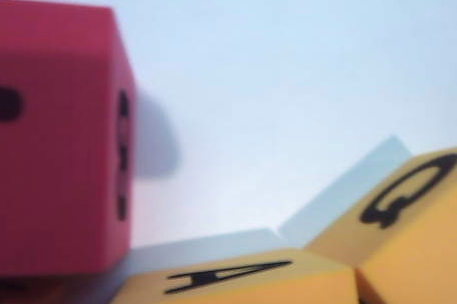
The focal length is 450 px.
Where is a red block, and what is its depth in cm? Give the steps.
Location: (46, 87)
Opposite edges: (46, 3), (46, 274)
Size in the image = 274 - 3 = 271 px
True size ~ 4.9 cm
Depth = focal length * true size / size in the image = 450 * 4.9 / 271 = 8.1 cm
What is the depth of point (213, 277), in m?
0.108
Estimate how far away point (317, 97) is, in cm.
14.7
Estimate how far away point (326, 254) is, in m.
0.121
